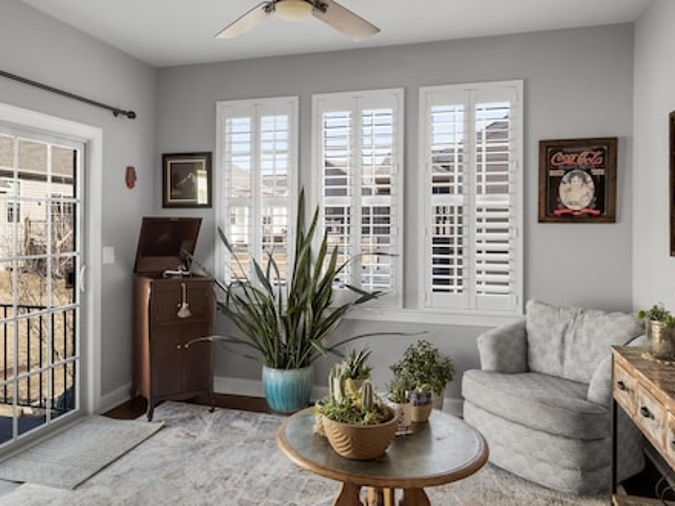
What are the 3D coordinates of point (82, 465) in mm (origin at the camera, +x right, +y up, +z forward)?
(-1460, -1211, 3037)

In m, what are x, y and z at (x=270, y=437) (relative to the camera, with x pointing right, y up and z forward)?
(-0.44, -1.19, 3.52)

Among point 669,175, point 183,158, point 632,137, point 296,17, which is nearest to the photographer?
point 296,17

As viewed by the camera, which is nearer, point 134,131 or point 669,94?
point 669,94

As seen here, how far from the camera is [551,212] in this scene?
12.5 feet

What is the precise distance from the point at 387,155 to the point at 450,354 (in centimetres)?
154

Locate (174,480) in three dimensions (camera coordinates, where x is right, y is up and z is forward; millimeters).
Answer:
(-887, -1229, 2914)

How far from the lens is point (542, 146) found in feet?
12.4

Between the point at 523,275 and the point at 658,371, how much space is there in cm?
178

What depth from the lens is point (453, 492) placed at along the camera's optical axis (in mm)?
2877

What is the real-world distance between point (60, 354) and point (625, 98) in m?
4.22

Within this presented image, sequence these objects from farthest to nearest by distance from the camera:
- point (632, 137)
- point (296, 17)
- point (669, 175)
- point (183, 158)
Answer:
point (183, 158), point (632, 137), point (669, 175), point (296, 17)

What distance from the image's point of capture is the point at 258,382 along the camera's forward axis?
4389 millimetres

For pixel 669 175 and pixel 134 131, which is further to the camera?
pixel 134 131

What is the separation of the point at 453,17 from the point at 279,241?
2.04 metres

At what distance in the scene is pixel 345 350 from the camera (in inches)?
163

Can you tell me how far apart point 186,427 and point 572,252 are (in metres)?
2.90

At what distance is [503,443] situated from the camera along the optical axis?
3109mm

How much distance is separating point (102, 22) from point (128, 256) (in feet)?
5.78

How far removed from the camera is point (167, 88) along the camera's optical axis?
4513 mm

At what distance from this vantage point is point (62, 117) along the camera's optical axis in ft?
11.2

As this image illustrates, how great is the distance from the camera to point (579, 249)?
3.81 metres

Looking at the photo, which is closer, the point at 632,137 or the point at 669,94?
the point at 669,94
